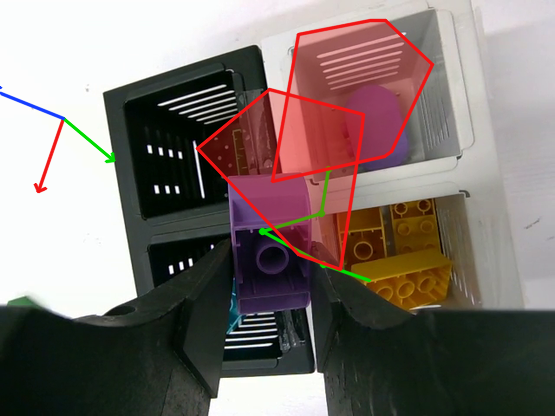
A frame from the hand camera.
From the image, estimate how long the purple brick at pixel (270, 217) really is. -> 6.0 cm
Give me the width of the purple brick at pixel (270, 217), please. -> 3.1 cm
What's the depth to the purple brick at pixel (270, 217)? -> 13.7 cm
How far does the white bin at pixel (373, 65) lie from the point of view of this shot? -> 22.5 cm
